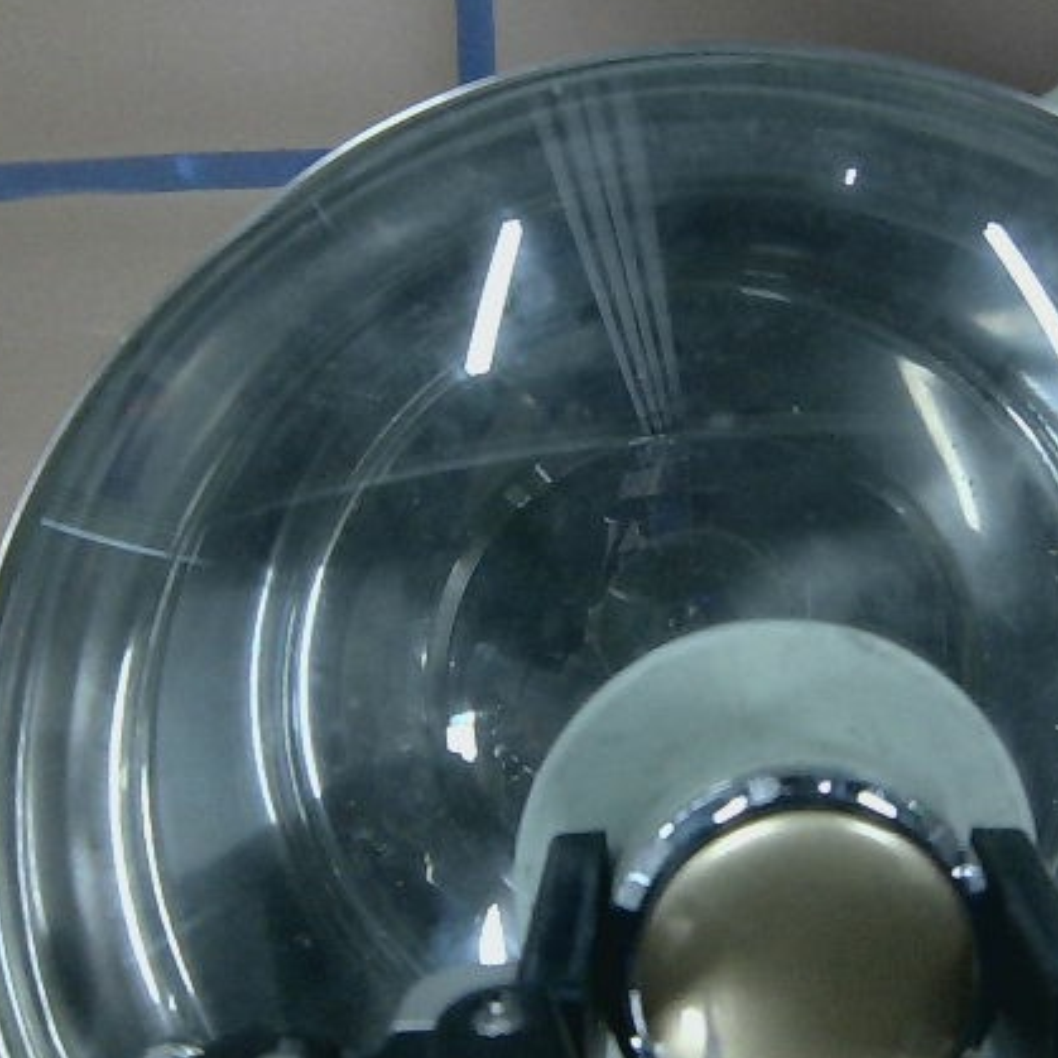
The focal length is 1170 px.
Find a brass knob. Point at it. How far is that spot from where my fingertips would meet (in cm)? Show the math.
Where the fingertips would meet: at (786, 898), depth ≈ 16.0 cm
Brass knob: at (801, 943), depth ≈ 12.8 cm
Forward = object depth - fingertip depth = 12.8 - 16.0 = -3.2 cm
Right of the fingertips ≈ -0.1 cm
Down from the fingertips ≈ -0.7 cm
Distance = √(forward² + right² + down²) = √((-3.2)² + (-0.1)² + (-0.7)²) = 3.3 cm
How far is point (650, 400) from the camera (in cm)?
21.3
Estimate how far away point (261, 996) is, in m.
0.205
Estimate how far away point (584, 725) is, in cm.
15.6
